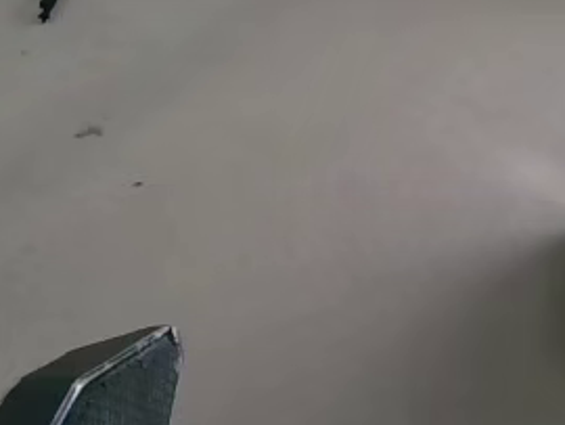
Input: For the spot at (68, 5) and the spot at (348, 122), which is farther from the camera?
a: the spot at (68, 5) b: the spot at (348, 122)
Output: a
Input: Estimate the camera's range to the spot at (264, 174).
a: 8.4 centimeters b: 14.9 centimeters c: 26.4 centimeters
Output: c
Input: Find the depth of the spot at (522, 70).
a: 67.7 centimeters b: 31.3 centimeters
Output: b
